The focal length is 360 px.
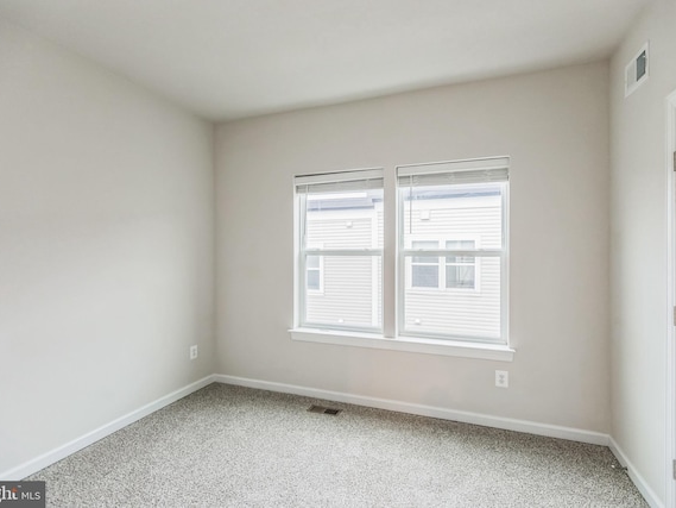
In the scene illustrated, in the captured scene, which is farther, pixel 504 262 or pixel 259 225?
pixel 259 225

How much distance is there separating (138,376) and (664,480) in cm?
341

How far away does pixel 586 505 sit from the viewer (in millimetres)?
1880

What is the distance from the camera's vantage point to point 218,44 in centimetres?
232

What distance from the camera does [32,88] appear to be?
222cm

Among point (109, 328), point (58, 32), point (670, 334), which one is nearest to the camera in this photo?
point (670, 334)

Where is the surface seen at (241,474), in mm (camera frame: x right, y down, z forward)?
(-579, 1322, 2180)

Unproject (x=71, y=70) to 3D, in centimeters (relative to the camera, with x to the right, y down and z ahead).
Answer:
(-177, -122, 243)

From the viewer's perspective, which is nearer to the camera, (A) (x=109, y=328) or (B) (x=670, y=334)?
(B) (x=670, y=334)

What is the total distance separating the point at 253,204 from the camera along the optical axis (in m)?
3.55

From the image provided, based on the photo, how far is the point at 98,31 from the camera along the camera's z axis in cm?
220

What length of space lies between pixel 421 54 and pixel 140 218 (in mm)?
2440

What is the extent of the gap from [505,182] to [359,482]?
7.48 ft

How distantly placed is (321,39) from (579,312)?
8.22ft

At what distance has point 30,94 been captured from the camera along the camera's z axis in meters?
2.21

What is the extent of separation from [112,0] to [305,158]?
1.74 m

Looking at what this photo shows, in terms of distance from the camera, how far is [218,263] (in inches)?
147

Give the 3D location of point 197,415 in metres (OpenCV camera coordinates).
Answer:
(-1.14, 1.31, 2.95)

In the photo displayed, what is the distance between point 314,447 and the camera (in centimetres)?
246

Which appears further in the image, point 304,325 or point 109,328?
point 304,325

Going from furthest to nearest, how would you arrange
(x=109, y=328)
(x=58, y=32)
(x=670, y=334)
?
(x=109, y=328), (x=58, y=32), (x=670, y=334)

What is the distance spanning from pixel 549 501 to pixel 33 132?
363 cm

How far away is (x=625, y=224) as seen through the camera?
86.4 inches
